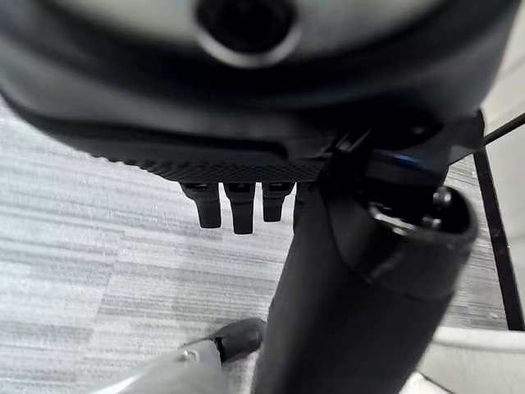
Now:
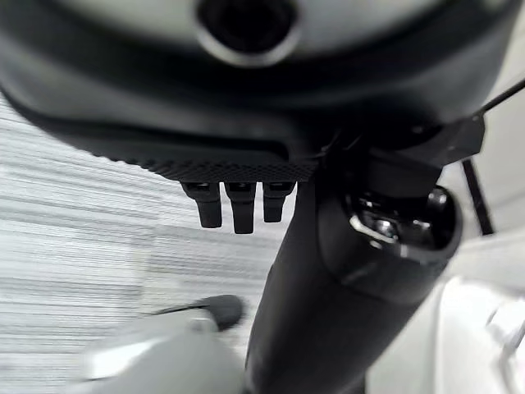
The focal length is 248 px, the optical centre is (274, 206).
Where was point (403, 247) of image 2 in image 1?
moved
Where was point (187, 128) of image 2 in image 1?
on the gripper
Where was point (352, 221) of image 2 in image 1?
moved
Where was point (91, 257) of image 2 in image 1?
[62, 294]
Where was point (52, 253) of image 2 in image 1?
[26, 289]
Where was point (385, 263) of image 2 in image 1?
on the gripper
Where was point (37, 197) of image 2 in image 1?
[16, 233]
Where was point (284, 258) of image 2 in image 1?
on the gripper
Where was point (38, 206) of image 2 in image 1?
[16, 242]
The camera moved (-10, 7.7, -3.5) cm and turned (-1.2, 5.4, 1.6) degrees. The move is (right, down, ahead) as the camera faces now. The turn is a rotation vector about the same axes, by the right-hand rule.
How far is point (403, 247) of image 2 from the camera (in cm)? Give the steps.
Same point in image 1: it moved, so can't triangulate
Depth by eye ≈ 6.7 cm
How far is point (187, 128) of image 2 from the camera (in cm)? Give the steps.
Same point in image 1: it moves with the camera, so can't triangulate
Depth by eye ≈ 6.1 cm
